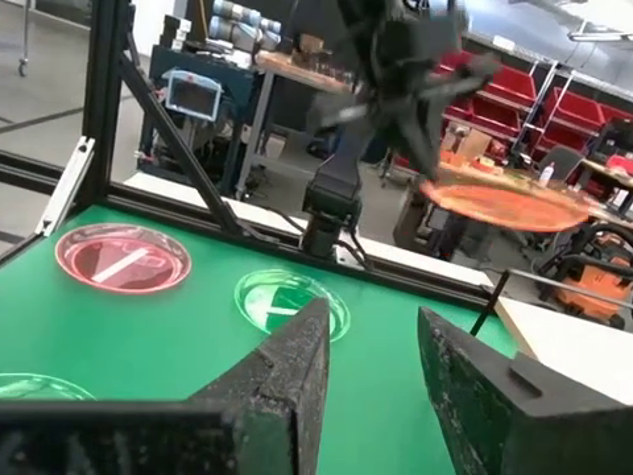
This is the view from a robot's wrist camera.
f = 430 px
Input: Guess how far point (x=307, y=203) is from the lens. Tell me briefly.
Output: Point (x=307, y=203) is at a depth of 0.66 m.
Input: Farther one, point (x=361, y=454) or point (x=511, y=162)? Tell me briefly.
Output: Depth comparison of point (x=361, y=454) and point (x=511, y=162): the farther is point (x=511, y=162).
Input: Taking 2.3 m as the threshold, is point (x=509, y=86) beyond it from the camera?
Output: Yes
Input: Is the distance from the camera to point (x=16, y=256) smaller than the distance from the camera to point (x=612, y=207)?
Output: Yes
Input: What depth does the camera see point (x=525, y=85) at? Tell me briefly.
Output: The camera sees point (x=525, y=85) at a depth of 3.60 m.
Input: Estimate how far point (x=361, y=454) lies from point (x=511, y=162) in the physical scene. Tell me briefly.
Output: A straight line from point (x=511, y=162) to point (x=361, y=454) would be 3.23 m long.
